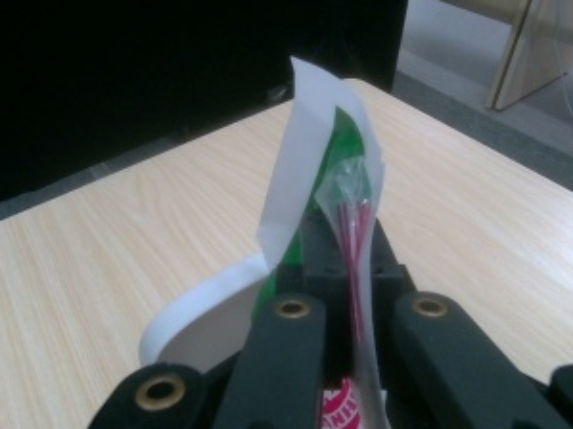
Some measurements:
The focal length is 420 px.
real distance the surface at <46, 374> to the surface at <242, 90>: 0.877m
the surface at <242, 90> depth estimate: 1.068m
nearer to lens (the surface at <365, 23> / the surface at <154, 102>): The surface at <154, 102>
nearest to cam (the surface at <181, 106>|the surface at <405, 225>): The surface at <405, 225>
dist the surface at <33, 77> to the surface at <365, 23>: 0.886m
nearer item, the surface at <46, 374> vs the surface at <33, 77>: The surface at <46, 374>
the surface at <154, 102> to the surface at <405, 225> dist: 0.733m
